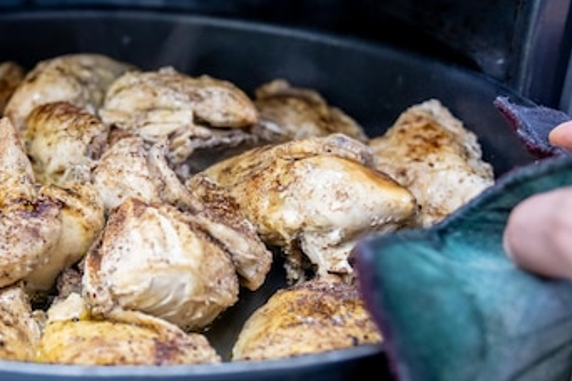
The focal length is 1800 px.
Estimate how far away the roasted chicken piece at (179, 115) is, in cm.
86.4
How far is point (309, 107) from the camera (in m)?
0.905
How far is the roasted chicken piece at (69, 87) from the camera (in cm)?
90.6
